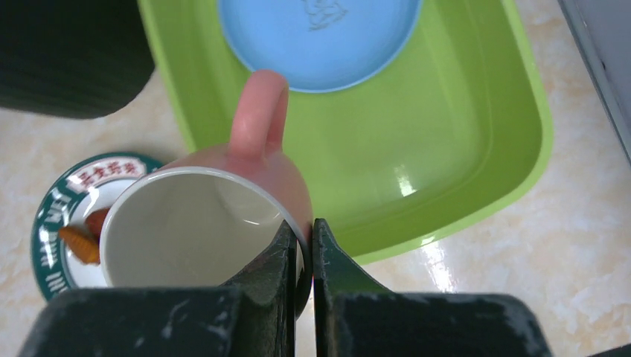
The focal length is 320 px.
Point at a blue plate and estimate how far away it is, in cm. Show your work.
Position in the image: (327, 41)
Edges: (230, 46), (403, 46)
Span in the image = 403 − 230 = 173 px
True span ≈ 16.9 cm
Depth = focal length × true span ÷ span in the image = 320 × 16.9 ÷ 173 = 31.3 cm
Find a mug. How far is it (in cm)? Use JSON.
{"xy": [193, 219], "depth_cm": 16.6}
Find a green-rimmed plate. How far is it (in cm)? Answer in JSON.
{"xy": [88, 187], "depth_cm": 34.7}
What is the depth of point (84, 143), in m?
0.361
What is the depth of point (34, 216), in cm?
36.5
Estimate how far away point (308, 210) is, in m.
0.136
